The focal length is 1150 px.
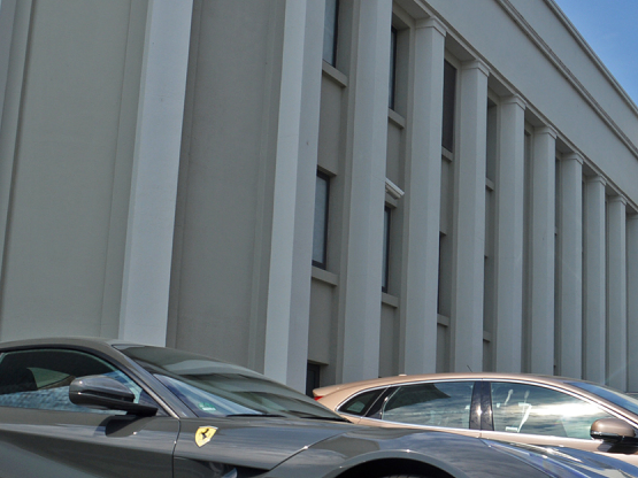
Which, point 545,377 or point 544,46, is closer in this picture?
point 545,377

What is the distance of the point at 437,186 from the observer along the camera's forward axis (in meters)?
20.4

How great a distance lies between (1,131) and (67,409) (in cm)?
1028

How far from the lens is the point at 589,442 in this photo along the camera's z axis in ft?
23.6

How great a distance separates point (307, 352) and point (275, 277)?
1486 mm

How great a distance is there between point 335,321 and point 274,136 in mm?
3139

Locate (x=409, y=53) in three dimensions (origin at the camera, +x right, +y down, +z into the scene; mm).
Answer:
(1663, -3390, 20792)

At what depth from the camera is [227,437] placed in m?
4.66

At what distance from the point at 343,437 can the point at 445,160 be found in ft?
59.2

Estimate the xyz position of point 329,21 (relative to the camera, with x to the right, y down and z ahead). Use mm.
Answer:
(175, -3547, 18601)

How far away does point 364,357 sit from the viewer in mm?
17391

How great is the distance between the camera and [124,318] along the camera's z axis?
14066 millimetres

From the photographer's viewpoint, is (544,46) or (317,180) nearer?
(317,180)

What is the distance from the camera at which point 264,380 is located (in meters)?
5.76

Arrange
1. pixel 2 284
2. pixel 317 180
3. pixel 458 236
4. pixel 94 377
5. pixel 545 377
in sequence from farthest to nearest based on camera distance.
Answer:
pixel 458 236, pixel 317 180, pixel 2 284, pixel 545 377, pixel 94 377

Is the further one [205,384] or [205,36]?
[205,36]

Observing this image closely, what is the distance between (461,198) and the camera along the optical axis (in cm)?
2201

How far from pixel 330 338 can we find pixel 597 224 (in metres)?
16.2

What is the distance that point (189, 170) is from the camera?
49.9 feet

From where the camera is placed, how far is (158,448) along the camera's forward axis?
4.73 m

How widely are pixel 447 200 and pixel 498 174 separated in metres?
2.78

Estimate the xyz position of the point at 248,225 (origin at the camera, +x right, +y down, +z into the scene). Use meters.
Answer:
(-0.95, -0.18, 15.73)

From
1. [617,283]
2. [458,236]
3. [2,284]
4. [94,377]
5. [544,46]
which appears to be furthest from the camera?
[617,283]
